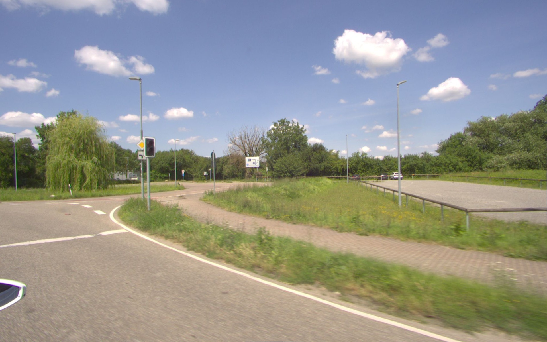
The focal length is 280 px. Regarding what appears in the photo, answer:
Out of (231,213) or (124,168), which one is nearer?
(231,213)

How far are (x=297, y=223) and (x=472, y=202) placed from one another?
17659mm

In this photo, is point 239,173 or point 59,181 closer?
point 59,181

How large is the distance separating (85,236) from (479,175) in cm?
6196

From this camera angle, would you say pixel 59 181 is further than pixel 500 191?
Yes

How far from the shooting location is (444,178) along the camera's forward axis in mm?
52046

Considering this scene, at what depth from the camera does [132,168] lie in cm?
7867

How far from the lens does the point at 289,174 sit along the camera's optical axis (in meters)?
42.0

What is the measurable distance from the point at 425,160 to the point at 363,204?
50282 mm

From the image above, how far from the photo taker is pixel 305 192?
27086 mm

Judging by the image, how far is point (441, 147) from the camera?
66192mm

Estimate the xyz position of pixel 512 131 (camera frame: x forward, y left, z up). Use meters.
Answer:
(60.89, -51.95, 9.27)

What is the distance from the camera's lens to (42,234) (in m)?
7.41

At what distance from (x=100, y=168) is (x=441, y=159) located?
64.2 metres

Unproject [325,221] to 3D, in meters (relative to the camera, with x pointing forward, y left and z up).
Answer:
(9.31, -1.73, -1.43)

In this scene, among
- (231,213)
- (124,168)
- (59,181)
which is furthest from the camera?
(124,168)

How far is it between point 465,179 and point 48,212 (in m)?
54.7

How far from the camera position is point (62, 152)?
107 ft

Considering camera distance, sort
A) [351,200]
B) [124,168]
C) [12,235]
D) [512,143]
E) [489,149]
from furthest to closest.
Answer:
[124,168] > [489,149] > [512,143] > [351,200] > [12,235]

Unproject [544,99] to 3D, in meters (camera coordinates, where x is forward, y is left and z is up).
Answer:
(64.55, -62.34, 16.92)

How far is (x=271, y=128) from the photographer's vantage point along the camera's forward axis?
73.8 metres

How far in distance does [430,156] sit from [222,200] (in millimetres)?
60211

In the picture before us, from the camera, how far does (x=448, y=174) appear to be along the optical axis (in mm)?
60876
